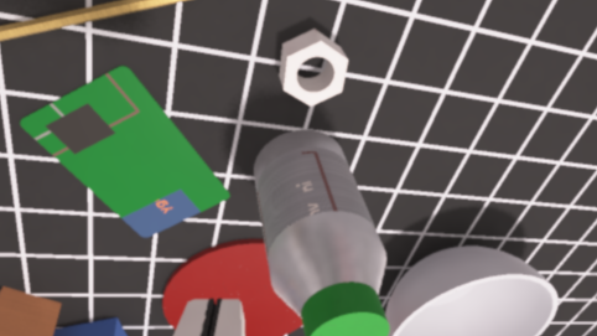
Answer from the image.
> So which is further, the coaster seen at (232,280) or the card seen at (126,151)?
The coaster
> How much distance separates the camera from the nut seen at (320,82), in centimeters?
20.3 centimeters
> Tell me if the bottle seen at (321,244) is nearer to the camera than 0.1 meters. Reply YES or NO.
NO
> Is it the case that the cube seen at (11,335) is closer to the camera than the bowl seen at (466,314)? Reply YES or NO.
YES
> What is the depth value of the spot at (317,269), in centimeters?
16.6 centimeters
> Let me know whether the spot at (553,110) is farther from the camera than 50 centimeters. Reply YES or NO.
NO
